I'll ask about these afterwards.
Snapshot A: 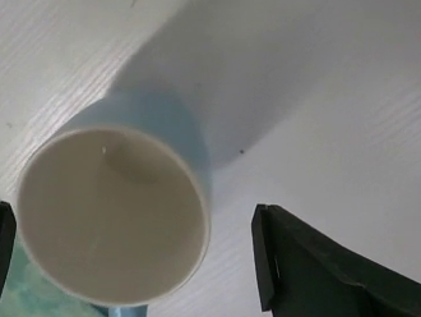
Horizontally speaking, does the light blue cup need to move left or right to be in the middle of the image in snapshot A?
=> right
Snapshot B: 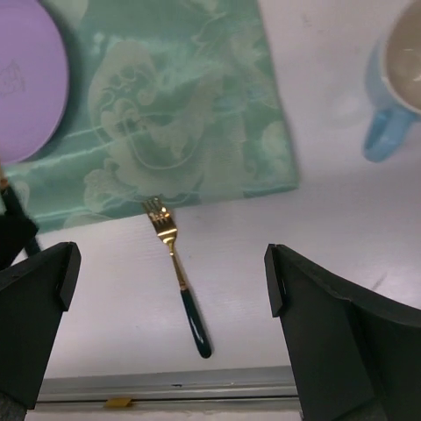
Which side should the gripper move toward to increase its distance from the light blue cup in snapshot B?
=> left
